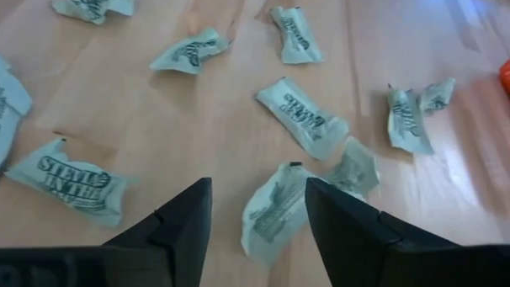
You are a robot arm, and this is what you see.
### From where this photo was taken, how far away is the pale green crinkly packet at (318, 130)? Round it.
18 centimetres

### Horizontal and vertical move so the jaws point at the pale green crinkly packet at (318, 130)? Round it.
right by 4 centimetres, up by 0 centimetres

